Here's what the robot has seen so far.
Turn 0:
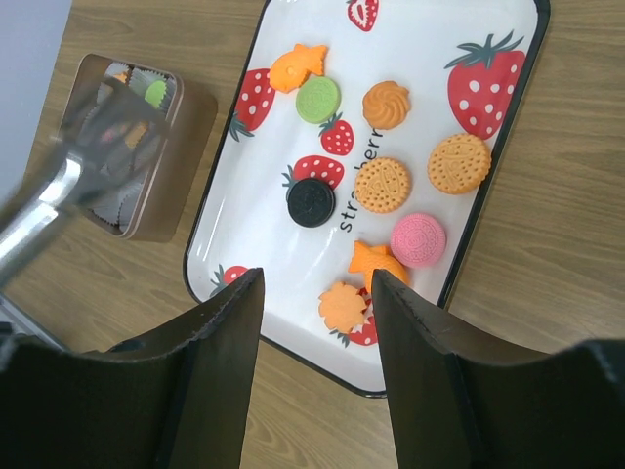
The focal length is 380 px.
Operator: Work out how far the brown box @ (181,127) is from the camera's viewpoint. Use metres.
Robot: 0.392
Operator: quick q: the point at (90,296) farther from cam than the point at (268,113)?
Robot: yes
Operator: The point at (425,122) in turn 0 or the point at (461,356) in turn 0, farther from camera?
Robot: point at (425,122) in turn 0
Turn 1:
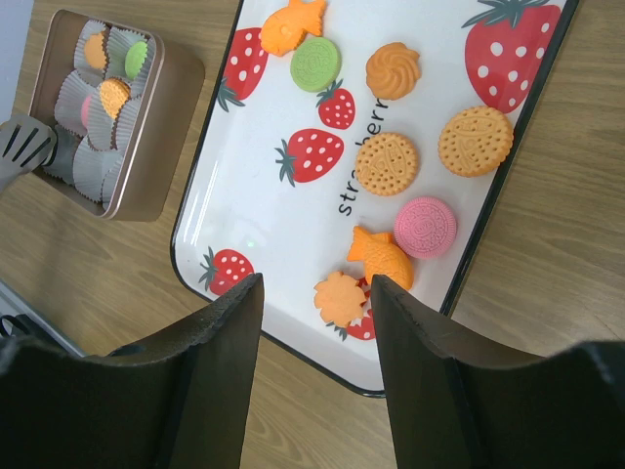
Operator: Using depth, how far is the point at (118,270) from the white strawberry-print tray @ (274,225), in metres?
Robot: 0.225
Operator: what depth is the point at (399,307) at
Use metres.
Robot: 0.102
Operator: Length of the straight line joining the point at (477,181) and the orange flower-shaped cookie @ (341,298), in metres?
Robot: 0.129
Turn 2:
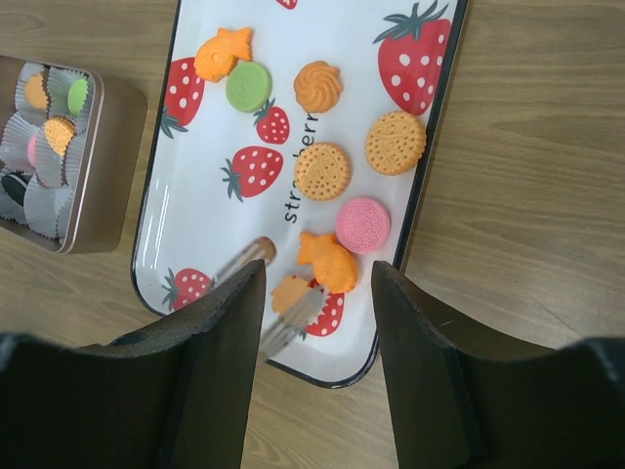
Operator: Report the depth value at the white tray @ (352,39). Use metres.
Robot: 0.307
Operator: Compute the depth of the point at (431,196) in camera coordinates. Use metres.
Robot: 0.288
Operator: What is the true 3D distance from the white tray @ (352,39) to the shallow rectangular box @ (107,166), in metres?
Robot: 0.263
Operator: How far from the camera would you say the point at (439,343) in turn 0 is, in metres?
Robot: 0.077
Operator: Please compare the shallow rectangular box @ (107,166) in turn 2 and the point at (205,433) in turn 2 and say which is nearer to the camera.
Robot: point at (205,433) in turn 2
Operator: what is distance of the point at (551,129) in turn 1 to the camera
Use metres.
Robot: 0.246
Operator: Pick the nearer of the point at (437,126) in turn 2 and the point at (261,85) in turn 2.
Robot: point at (437,126) in turn 2
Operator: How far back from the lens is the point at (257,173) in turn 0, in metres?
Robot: 0.391
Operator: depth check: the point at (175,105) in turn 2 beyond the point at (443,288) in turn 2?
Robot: yes
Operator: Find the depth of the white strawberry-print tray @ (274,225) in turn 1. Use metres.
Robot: 0.340
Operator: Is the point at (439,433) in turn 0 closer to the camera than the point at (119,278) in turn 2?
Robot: yes
